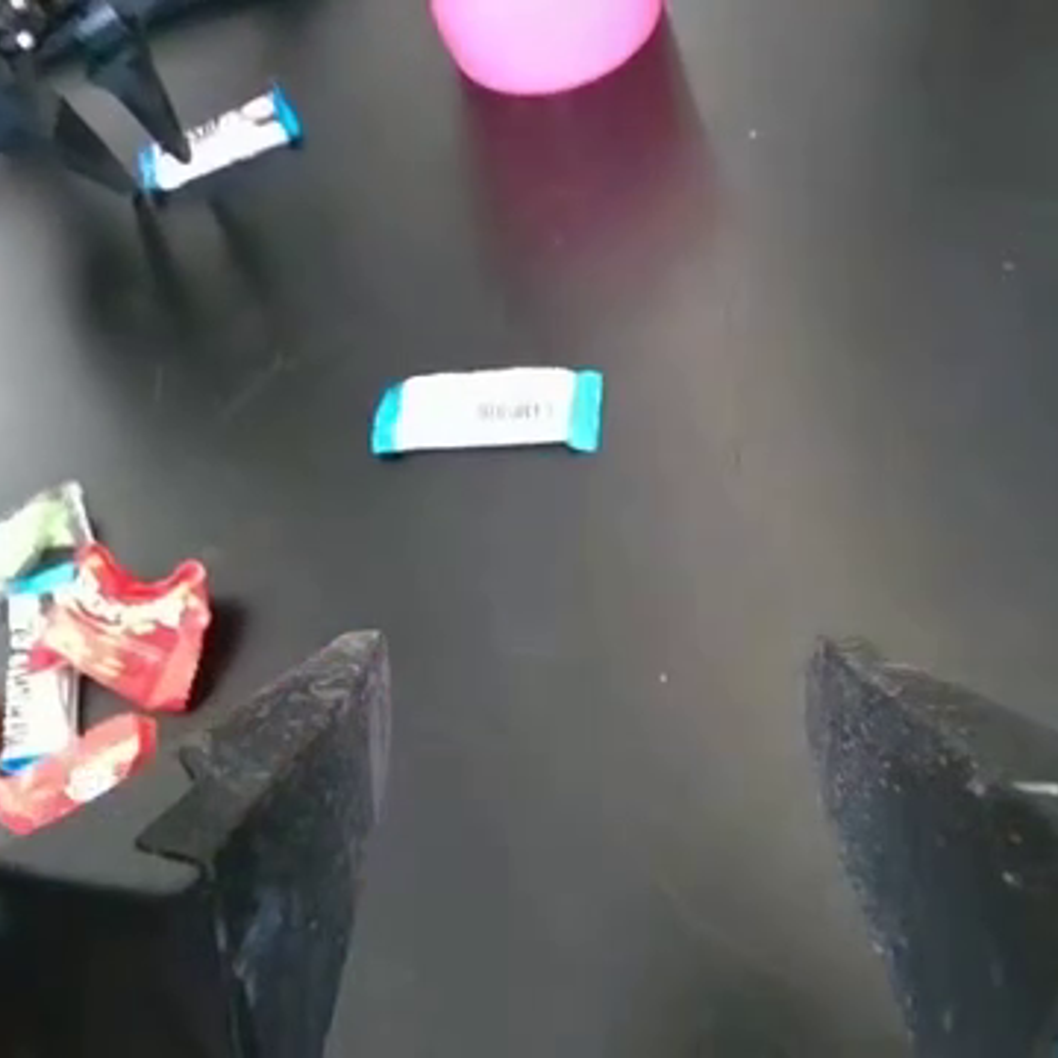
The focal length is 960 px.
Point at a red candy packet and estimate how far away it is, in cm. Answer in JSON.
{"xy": [127, 627], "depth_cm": 36.9}
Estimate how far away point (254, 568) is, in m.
0.395
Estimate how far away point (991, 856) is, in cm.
7.2
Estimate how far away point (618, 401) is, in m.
0.387
